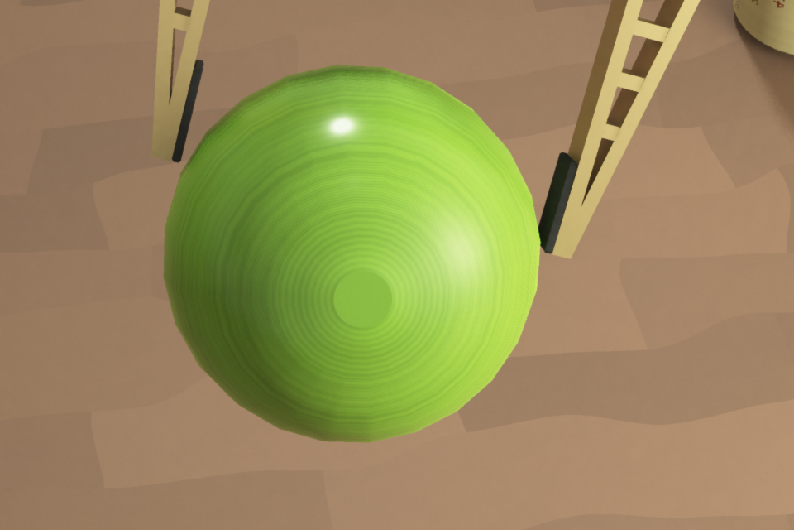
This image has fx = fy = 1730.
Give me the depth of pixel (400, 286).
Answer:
From the lens, pixel (400, 286) is about 34.1 cm away.
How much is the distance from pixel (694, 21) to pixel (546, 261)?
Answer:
Measured point to point, pixel (694, 21) and pixel (546, 261) are 15.5 cm apart.
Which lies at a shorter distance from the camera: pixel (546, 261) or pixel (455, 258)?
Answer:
Looking at pixel (546, 261) and pixel (455, 258), the camera sits closer to pixel (455, 258).
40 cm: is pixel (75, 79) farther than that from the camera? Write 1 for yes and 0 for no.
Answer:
1
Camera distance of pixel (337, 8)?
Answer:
Seen from the camera, pixel (337, 8) lies at a depth of 77.7 cm.
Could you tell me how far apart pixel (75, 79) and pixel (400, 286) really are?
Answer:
The straight-line distance between pixel (75, 79) and pixel (400, 286) is 44.4 cm.
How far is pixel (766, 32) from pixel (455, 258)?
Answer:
Between pixel (766, 32) and pixel (455, 258), the distance is 42.8 cm.
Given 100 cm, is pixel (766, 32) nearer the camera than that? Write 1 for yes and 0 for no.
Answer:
1
